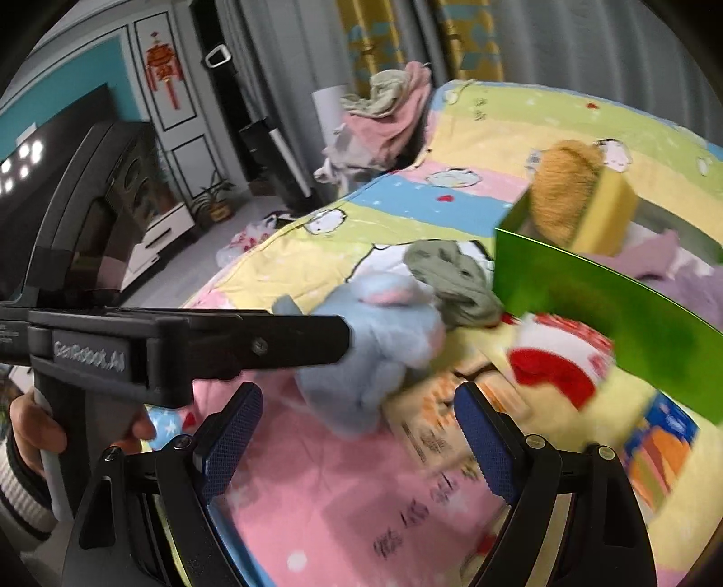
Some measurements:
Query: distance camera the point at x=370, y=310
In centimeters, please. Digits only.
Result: 13.1
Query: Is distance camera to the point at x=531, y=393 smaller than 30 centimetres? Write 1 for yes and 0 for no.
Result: 1
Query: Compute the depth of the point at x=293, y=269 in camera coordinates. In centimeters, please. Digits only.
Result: 31.9
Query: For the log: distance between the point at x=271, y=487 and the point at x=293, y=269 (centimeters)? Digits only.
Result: 23.9
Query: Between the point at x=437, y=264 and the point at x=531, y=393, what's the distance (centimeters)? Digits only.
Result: 10.9
